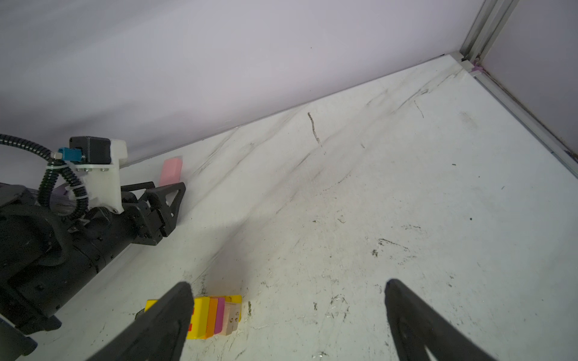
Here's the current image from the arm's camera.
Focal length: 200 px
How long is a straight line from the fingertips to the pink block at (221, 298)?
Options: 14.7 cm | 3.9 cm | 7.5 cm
14.7 cm
